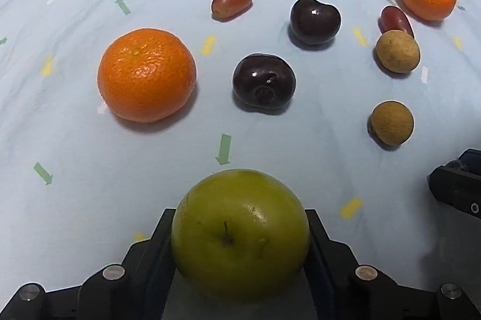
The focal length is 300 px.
To wedge a folded napkin into the gap between the mandarin near (146, 75) and the green apple, which side of the mandarin near (146, 75) should it go against, from the camera's view: right or left? -> right
A list of the two items meant to run from left to right was accidentally written right to left. Which item heads that mistaken list, the green apple or the mandarin near (146, 75)? -> the green apple
With y measured downward from the top of the image, whose center has the higher y number, the green apple or the mandarin near (146, 75)? -> the green apple
